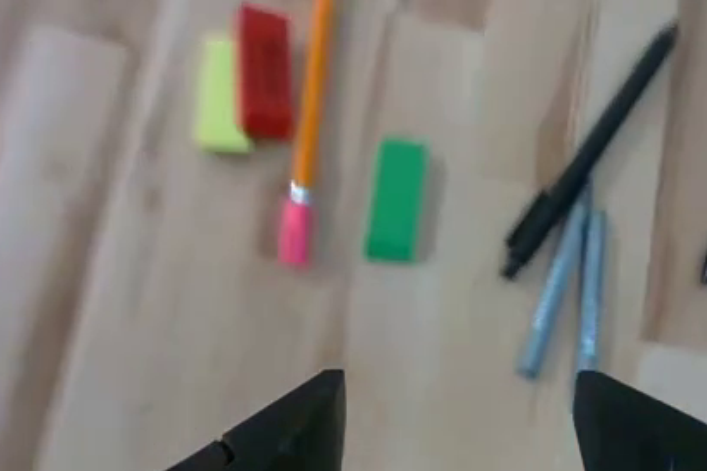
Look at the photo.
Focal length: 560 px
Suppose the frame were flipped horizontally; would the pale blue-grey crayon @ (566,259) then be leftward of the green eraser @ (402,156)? yes
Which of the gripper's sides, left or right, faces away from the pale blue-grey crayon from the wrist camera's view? left
